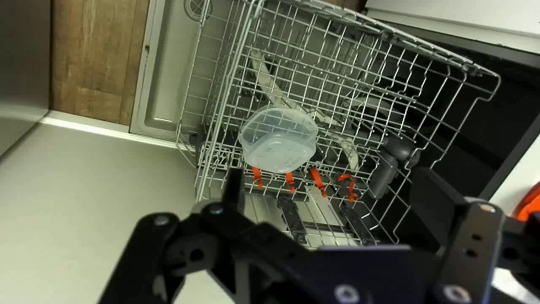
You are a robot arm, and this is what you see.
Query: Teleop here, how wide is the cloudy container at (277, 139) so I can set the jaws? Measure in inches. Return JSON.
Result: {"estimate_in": 7.2}
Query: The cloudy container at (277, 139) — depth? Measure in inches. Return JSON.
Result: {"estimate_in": 24.6}
